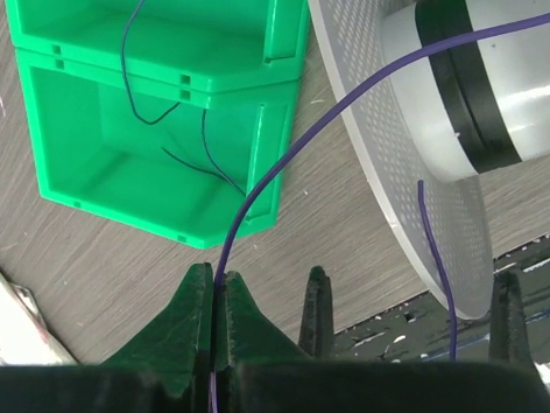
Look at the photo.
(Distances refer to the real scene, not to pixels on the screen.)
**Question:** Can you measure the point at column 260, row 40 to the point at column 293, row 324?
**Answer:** 10.8 inches

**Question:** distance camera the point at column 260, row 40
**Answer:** 13.5 inches

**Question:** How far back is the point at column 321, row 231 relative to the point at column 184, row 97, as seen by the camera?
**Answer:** 4.9 inches

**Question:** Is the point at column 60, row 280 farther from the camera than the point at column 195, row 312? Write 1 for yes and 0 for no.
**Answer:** 1

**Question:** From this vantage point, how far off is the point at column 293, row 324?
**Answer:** 19.5 inches

